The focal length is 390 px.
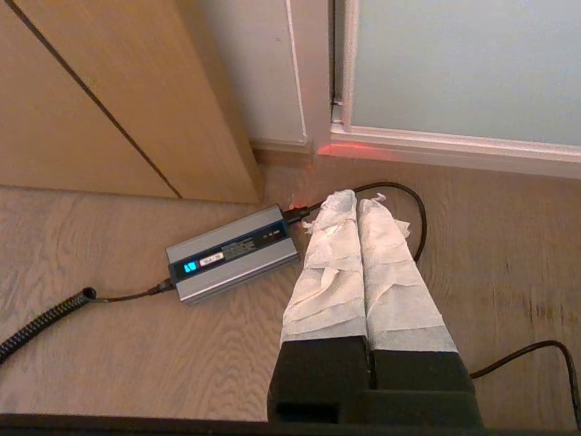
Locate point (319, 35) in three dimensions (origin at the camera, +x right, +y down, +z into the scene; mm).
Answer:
(40, -247, 534)

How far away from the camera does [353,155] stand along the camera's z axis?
32.03 inches

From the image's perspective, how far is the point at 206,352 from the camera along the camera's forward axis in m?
0.706

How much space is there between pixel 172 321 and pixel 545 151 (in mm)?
767

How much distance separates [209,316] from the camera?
729 mm

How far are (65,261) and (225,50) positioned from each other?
0.528 m

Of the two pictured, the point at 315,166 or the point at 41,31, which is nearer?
the point at 41,31

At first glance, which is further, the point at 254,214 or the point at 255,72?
the point at 254,214

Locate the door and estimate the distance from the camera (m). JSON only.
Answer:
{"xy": [521, 66], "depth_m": 0.552}

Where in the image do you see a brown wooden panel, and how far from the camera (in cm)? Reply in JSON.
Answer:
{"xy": [48, 91], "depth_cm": 50.9}

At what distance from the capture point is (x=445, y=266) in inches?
28.33

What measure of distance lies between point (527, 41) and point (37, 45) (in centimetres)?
59.4

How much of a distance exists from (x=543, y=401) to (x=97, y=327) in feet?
2.603

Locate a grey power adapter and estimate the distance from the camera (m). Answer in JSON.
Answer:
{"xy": [233, 253], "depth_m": 0.711}

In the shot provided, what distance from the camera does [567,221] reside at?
72.9cm

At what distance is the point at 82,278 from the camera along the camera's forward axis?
78.1 cm

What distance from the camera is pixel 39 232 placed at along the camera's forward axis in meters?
0.824

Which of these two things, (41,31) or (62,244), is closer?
(41,31)

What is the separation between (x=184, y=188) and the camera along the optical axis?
745 millimetres

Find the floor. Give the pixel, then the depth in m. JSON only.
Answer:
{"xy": [563, 273], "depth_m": 0.695}

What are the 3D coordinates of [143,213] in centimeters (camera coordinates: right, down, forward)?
(-29.6, -0.9, 81.5)
